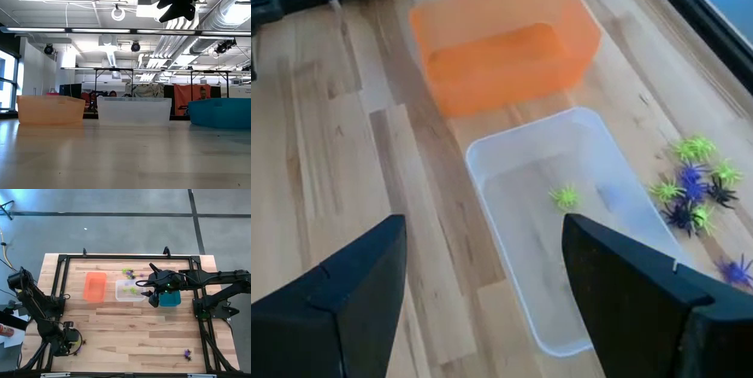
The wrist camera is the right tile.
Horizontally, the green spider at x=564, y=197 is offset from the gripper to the right.
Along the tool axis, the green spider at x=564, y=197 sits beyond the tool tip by 0.254 meters.
